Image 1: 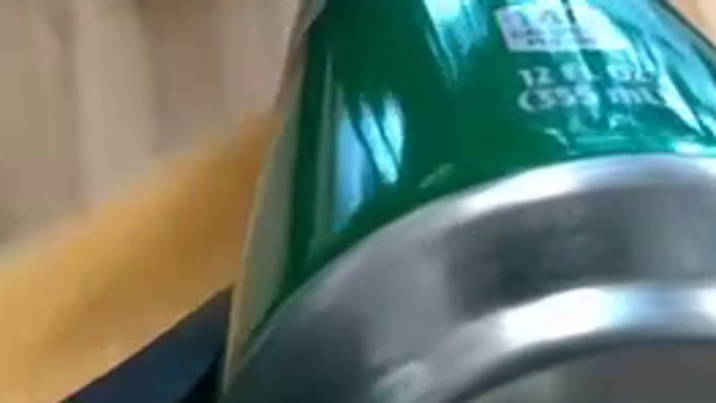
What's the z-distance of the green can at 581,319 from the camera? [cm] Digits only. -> 6.3
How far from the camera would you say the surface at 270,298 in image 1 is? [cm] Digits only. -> 7.6
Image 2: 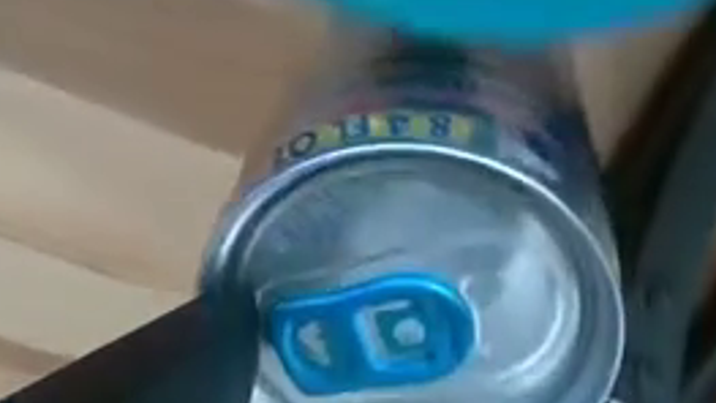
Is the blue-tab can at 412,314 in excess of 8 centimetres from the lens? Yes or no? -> yes
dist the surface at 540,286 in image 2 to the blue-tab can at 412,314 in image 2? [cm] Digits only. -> 1.7
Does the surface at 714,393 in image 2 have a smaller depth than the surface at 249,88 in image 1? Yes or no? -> yes
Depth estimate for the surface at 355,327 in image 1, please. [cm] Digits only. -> 6.9
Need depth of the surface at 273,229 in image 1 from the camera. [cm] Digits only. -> 8.5
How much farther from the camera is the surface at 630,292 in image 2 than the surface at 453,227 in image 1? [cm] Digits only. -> 15.2
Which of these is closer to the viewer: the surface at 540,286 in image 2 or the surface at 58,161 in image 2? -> surface at 540,286 in image 2
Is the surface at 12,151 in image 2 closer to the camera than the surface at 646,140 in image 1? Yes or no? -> no
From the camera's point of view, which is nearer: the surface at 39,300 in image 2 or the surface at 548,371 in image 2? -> surface at 548,371 in image 2
